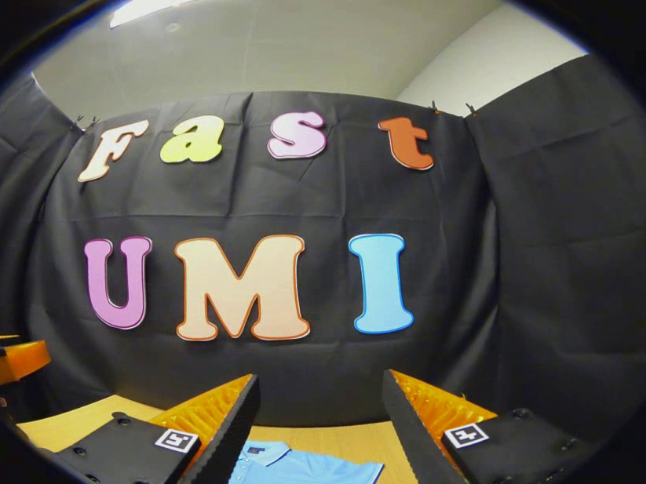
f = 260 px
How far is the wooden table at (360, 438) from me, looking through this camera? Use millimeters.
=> About 459 mm
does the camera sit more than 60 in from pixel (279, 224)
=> Nope
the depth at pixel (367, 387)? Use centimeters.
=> About 57.2 cm
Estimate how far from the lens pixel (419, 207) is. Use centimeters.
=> About 79.3 cm
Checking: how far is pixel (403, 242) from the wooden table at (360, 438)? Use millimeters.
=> About 652 mm
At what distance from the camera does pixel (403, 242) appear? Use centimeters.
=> About 72.3 cm
